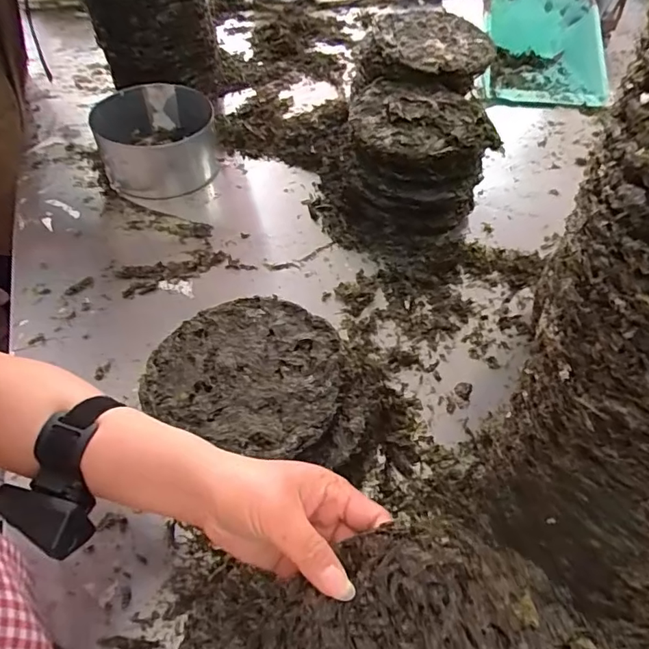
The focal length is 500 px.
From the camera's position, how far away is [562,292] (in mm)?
275

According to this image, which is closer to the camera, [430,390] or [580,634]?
[580,634]

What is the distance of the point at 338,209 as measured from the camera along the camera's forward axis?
767 millimetres

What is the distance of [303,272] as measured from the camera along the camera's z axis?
2.296 ft

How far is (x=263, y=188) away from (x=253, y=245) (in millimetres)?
150

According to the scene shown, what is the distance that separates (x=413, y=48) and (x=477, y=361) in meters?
0.515

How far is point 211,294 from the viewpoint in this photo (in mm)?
663

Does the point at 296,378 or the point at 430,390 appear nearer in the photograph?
the point at 296,378

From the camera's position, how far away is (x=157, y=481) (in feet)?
1.055

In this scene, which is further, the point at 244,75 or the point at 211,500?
the point at 244,75

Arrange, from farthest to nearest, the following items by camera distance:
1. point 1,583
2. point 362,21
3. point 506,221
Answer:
point 362,21 > point 506,221 > point 1,583

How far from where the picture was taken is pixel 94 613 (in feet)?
1.399

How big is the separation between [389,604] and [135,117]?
0.872 metres

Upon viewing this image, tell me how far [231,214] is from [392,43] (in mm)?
380

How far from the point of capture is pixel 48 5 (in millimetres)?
1288

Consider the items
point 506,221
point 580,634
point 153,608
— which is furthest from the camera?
point 506,221

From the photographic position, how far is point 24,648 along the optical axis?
10.04 inches

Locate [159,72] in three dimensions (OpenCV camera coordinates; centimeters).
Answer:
(-30.3, -46.3, 90.9)

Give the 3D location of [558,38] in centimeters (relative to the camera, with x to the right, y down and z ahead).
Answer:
(53.2, -65.0, 112.7)

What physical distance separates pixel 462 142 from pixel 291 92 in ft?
1.581

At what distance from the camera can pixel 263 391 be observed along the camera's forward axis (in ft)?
1.607

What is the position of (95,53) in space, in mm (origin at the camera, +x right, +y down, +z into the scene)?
(-518, -614, 1120)

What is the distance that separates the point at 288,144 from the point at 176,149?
0.211 m
